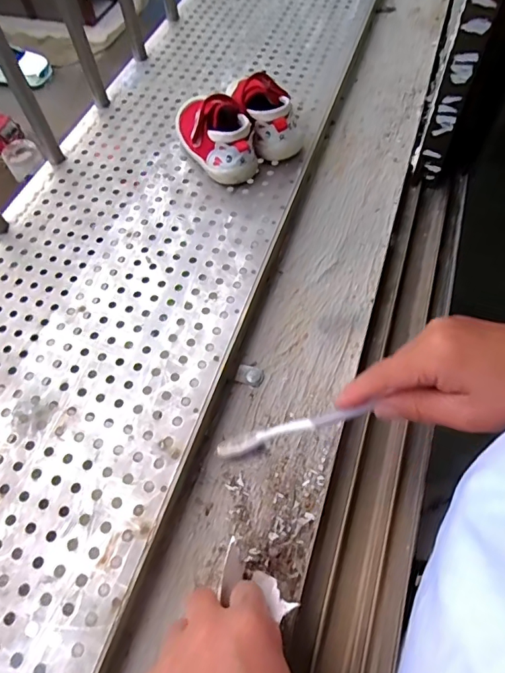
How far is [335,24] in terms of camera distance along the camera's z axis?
680mm

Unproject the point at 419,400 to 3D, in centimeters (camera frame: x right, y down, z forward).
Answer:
(10.6, 4.1, 29.2)

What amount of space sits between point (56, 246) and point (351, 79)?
46.8 cm

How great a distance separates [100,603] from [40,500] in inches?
3.47

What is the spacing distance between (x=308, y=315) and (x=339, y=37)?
47.4 centimetres

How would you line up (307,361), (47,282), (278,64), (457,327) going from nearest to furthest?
(457,327) → (307,361) → (47,282) → (278,64)

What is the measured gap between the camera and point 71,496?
34.5cm

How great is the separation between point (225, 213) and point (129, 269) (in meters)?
0.116

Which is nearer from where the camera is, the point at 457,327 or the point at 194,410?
the point at 457,327

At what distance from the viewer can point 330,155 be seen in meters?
0.559

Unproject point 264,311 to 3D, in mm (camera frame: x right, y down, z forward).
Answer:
(11, -24, 440)

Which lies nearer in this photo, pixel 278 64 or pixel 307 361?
pixel 307 361

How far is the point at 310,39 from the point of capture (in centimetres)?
64.5

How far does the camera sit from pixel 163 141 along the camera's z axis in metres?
0.558

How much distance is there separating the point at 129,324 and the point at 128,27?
0.464 metres

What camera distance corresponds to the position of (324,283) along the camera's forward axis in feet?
1.494

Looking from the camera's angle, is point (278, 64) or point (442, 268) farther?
point (278, 64)

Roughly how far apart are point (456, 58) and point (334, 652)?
46.3cm

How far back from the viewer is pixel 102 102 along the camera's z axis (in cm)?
60.3

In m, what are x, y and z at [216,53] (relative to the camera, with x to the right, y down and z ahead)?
(-0.052, -0.409, 0.663)

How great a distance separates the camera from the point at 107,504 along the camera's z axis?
1.113ft

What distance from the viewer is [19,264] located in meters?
0.472

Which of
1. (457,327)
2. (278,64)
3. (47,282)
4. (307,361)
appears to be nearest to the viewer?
(457,327)
